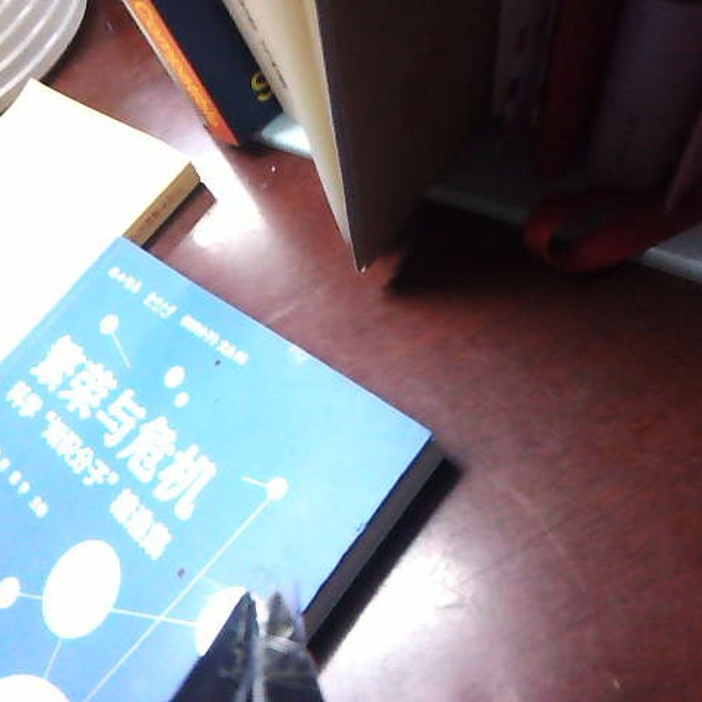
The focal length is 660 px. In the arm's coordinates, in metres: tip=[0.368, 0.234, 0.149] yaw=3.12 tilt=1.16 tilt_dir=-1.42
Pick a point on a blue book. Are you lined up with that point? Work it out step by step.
Blue book: pixel (157, 461)
Spot straight below the gripper: (429, 692)
Offset right in the image ≈ -0.079 m
Offset up in the image ≈ 0.066 m
Image right, in the arm's axes = (cos(yaw), sin(yaw)) = (cos(3.12), sin(3.12)) = (-1.000, 0.022)
Image up, in the arm's axes = (-sin(yaw), cos(yaw)) = (-0.022, -1.000)
Move = offset right × image right + offset up × image up = -0.079 × (-1.000, 0.022) + 0.066 × (-0.022, -1.000) = (0.078, -0.068) m
Target = tip + move = (0.368, 0.234) + (0.078, -0.068) = (0.446, 0.166) m
Distance to move = √(0.078² + (-0.068)²) = 0.103 m
Lined up (within 0.02 m)? 0.103 ≥ 0.02, so no
